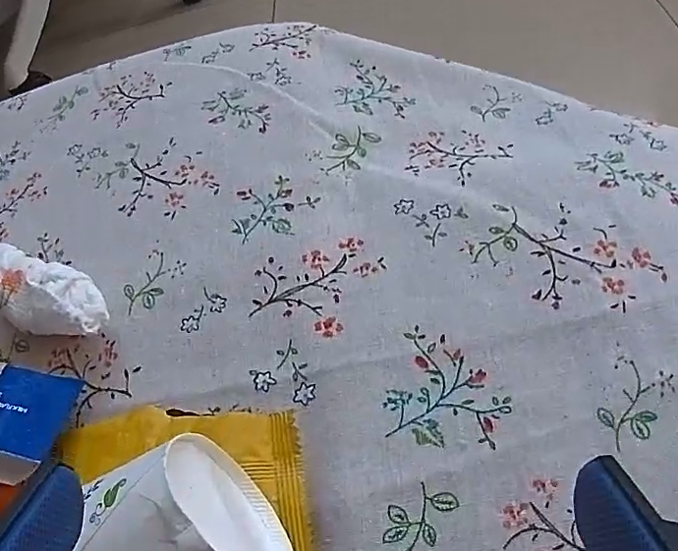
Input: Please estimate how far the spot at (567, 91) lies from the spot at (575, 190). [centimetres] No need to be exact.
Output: Around 48 cm.
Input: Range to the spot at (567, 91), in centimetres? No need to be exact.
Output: Somewhere near 67 cm.
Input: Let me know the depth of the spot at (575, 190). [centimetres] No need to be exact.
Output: Its depth is about 26 cm.
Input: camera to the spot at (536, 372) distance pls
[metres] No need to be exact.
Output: 0.21 m, roughly.
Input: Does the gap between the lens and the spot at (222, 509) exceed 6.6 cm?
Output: Yes.
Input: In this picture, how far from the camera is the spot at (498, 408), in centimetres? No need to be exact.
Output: That's 21 cm.
